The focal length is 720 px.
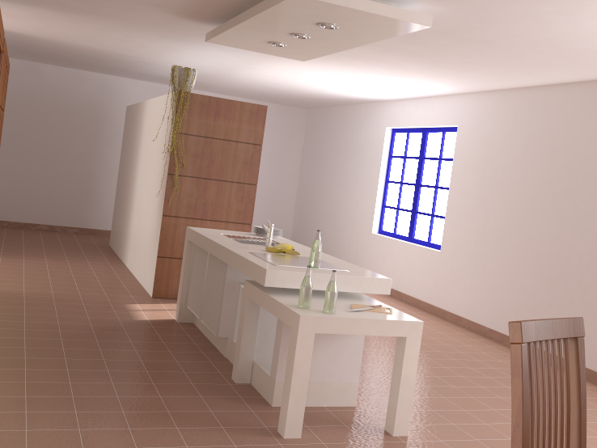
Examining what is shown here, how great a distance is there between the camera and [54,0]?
582cm

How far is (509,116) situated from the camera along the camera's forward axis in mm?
7118

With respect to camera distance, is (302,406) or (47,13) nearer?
(302,406)

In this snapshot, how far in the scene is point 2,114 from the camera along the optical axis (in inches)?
246

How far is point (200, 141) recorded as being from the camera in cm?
694

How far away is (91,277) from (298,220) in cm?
510

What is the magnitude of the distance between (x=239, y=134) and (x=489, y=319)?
3.09m

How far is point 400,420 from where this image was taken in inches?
157

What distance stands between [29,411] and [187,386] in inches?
38.6

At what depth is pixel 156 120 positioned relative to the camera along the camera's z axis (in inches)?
307

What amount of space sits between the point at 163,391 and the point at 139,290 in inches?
123

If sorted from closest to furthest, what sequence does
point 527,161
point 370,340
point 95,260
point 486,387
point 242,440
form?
point 242,440 < point 486,387 < point 370,340 < point 527,161 < point 95,260

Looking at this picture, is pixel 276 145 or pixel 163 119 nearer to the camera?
pixel 163 119

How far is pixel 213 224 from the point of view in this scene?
23.2 ft

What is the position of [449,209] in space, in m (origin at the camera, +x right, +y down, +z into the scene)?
(1.69, -0.16, 7.97)

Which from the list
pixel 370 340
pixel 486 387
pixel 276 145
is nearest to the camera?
pixel 486 387

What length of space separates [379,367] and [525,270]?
2.07 m

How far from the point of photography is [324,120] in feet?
37.9

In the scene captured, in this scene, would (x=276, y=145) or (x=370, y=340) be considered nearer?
(x=370, y=340)

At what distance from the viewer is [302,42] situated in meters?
5.41

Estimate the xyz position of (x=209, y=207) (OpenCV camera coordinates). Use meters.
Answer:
(-0.87, -0.16, 7.05)

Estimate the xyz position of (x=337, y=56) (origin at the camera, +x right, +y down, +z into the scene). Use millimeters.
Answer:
(365, -1560, 6606)

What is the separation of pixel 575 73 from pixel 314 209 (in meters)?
6.17
